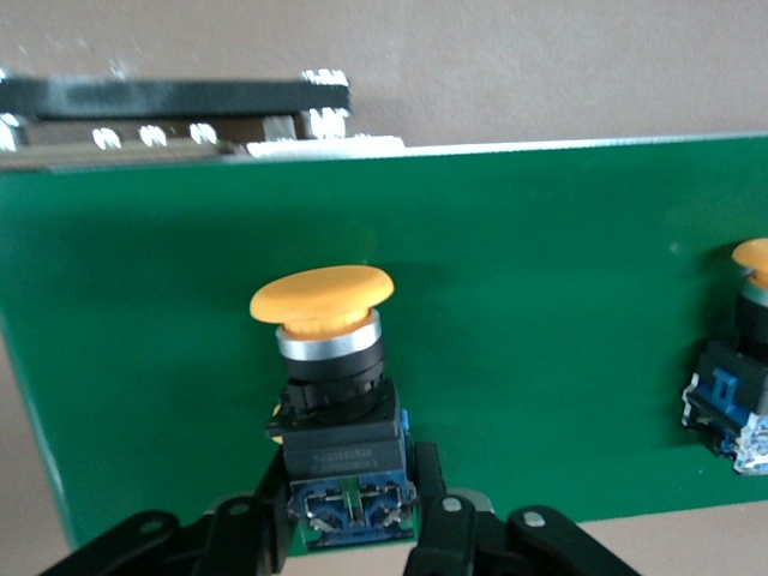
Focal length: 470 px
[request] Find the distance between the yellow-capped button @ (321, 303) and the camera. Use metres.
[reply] 0.116 m
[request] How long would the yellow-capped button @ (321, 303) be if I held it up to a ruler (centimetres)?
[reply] 3.8 cm
